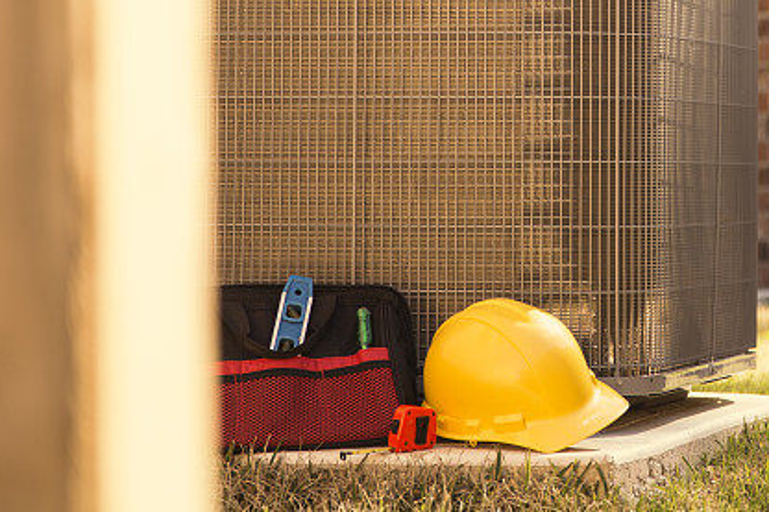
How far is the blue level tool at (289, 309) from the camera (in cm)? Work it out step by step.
Opposite edges: (301, 275), (284, 352)
Physical size across the view ≈ 16.7 cm
Apparent size = √((301 - 284)² + (352 - 275)²) = 79 px
Focal length ≈ 3570 px
Distance from the camera = focal length · physical size / apparent size = 3570 · 16.7 / 79 = 754.7 cm
